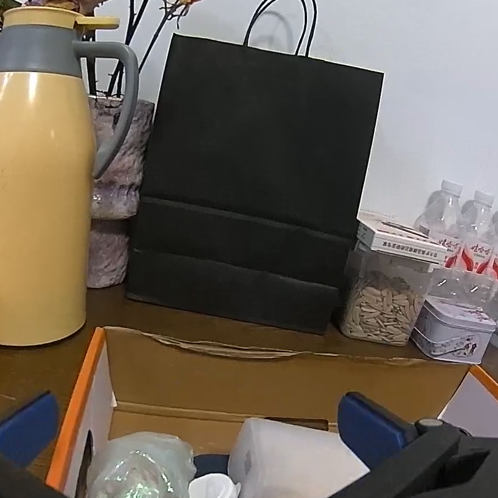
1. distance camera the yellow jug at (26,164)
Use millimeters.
around 327 mm
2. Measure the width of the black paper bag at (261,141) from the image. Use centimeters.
around 25.1 cm
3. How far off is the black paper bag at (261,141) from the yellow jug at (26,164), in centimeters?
around 26.1 cm
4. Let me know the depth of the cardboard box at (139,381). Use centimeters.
around 31.6 cm
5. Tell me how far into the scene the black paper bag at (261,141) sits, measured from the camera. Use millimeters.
around 462 mm
